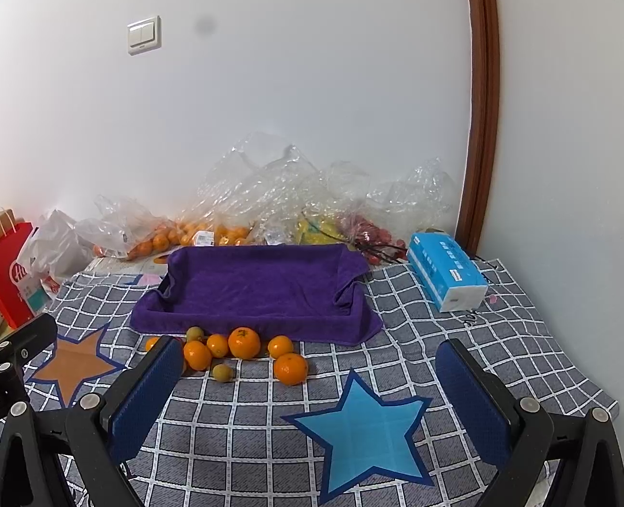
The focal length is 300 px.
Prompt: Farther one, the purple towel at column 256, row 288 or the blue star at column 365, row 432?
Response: The purple towel.

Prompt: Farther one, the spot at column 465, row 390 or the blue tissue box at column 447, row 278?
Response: The blue tissue box at column 447, row 278.

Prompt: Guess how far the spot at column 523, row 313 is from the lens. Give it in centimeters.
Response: About 42.9 cm.

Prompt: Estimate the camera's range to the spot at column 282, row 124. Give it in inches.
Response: About 24.1 in.

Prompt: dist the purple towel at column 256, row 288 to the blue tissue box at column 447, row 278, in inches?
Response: About 12.4 in.

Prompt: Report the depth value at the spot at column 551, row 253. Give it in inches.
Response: About 17.0 in.

